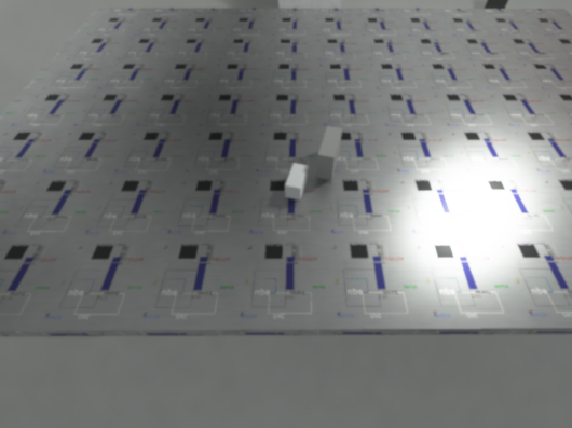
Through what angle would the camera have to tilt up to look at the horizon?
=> 55 deg.
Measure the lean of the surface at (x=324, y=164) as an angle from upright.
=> 0 deg.
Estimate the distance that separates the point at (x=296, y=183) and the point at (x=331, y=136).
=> 13.6 cm.
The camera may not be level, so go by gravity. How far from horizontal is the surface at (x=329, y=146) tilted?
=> 1 deg.
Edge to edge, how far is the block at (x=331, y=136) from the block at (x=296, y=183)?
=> 2.0 cm.
